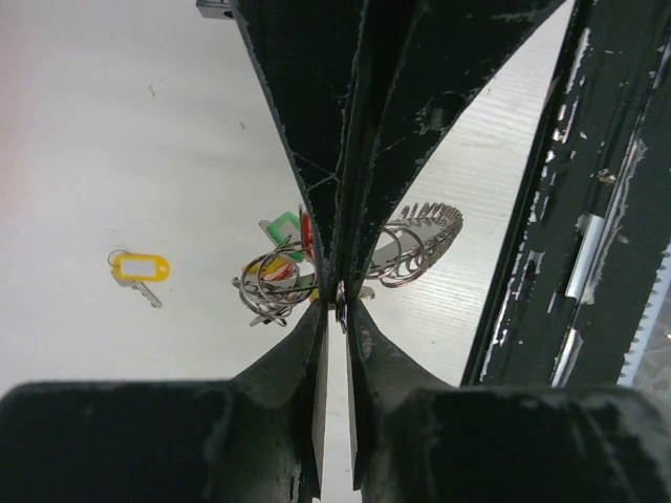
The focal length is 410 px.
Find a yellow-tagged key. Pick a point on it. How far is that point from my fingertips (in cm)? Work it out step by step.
Where the fingertips would meet: at (335, 303), depth ≈ 14.9 cm
Yellow-tagged key: at (131, 267), depth ≈ 35.1 cm
Forward = object depth − fingertip depth = 35.1 − 14.9 = 20.2 cm
Right of the fingertips ≈ -17.9 cm
Down from the fingertips ≈ -0.4 cm
Distance = √(forward² + right² + down²) = √(20.2² + (-17.9)² + (-0.4)²) = 27.0 cm
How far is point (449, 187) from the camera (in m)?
0.328
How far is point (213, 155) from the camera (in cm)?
33.2
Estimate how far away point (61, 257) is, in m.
0.354
